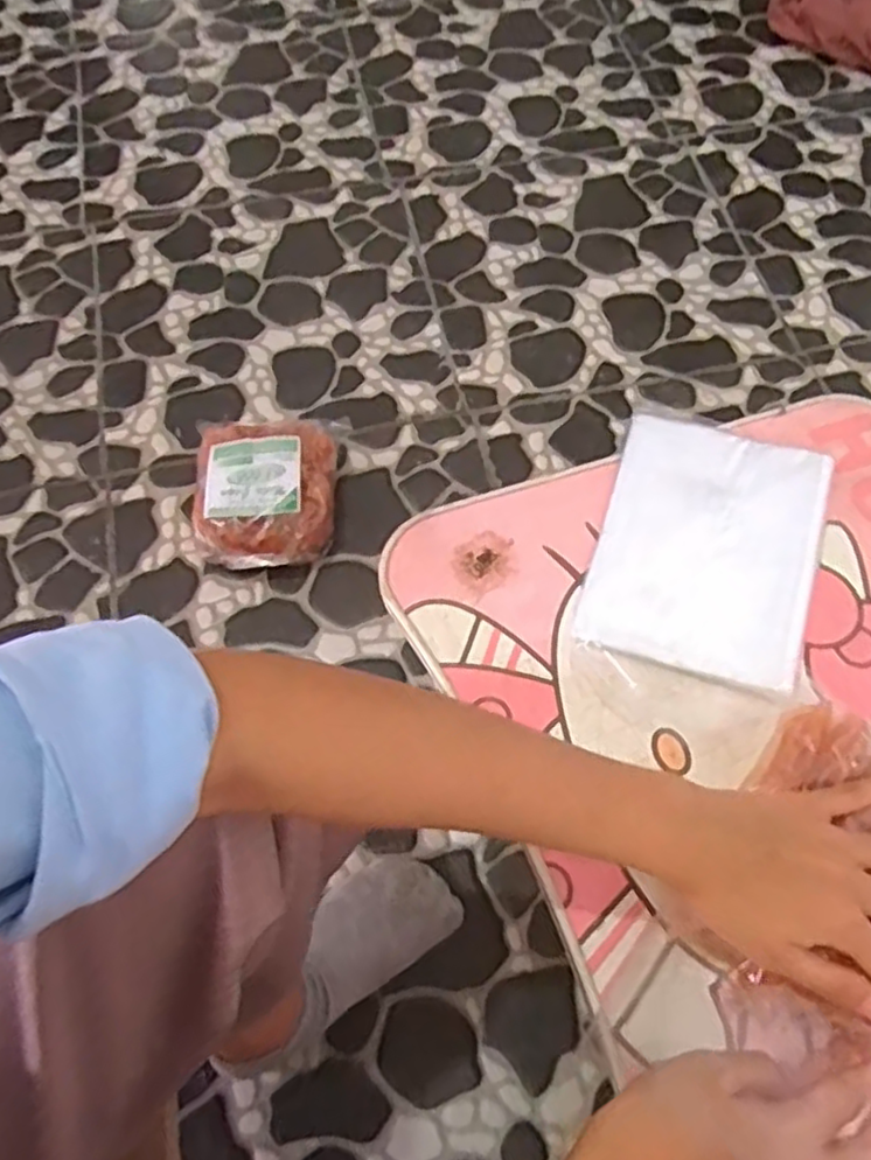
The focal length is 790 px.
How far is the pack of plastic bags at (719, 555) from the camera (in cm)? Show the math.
Opposite edges: (736, 434), (678, 671)
True size ≈ 15.8 cm
Apparent size = √((736 − 678)² + (671 − 434)²) = 244 px
Depth = focal length × true size ÷ apparent size = 790 × 15.8 ÷ 244 = 51.2 cm
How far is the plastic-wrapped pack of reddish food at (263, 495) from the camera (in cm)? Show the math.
Opposite edges: (263, 423), (263, 567)
True size ≈ 15.0 cm
Apparent size = 567 − 423 = 144 px
Depth = focal length × true size ÷ apparent size = 790 × 15.0 ÷ 144 = 82.3 cm
